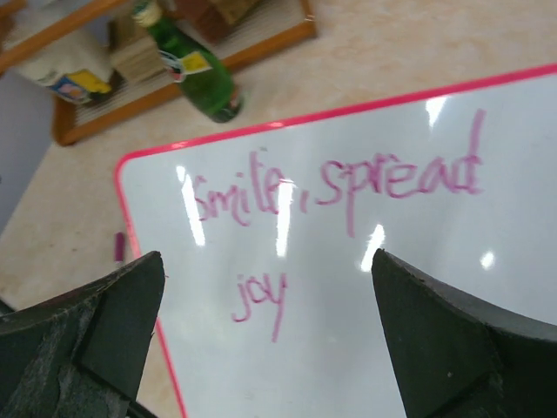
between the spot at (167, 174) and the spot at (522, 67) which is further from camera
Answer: the spot at (522, 67)
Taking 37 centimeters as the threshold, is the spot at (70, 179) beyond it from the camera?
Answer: yes
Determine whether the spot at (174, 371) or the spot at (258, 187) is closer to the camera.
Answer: the spot at (258, 187)
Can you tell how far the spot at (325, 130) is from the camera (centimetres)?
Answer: 22.4 centimeters
